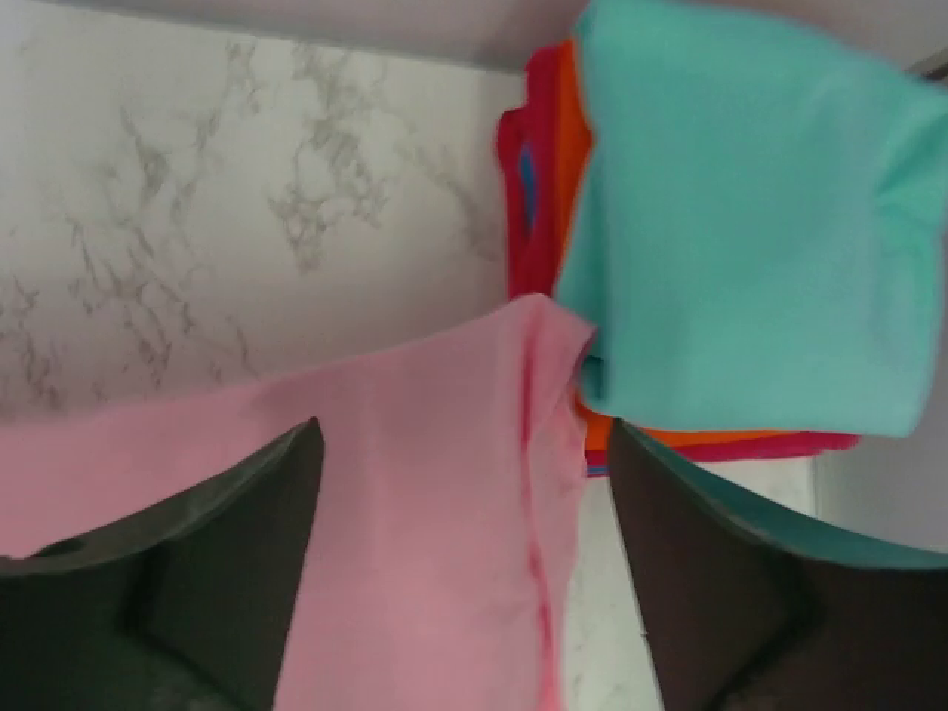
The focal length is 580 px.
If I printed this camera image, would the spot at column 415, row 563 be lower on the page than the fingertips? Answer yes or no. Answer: yes
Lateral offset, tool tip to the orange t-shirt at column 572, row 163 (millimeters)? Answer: right: 53 millimeters
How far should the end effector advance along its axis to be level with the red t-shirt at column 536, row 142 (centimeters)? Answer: approximately 20.8 centimeters
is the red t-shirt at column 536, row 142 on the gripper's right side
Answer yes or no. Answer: yes
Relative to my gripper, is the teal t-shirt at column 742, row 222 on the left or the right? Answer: right
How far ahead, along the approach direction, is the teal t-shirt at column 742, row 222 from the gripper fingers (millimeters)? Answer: approximately 132 millimeters
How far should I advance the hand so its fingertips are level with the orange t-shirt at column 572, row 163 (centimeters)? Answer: approximately 17.7 centimeters
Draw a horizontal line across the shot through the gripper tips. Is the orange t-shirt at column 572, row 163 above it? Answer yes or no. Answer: yes
